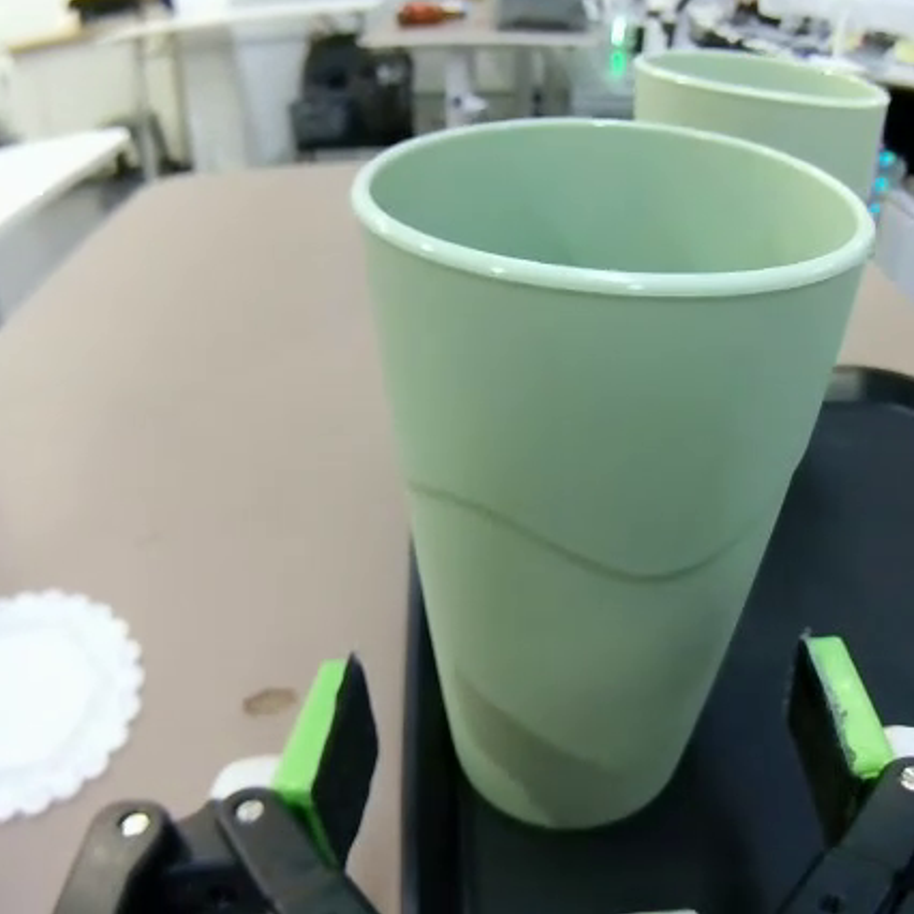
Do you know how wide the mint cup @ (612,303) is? 6.9 cm
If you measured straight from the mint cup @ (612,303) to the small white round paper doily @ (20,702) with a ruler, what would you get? 23.5 cm
